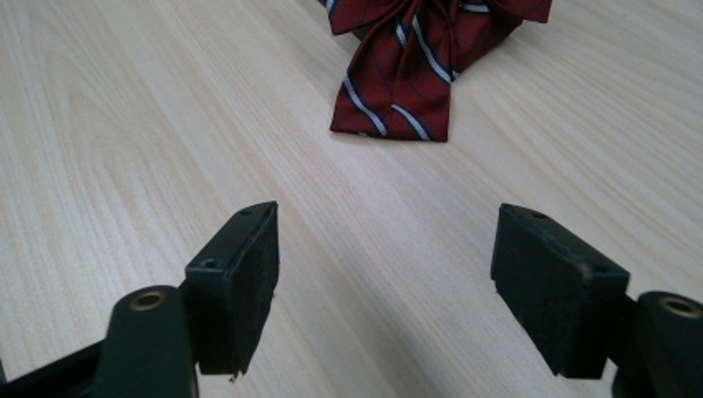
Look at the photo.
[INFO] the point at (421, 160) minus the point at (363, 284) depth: 0.028 m
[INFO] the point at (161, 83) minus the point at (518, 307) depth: 0.124 m
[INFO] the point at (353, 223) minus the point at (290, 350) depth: 0.025 m
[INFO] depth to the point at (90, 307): 0.156 m
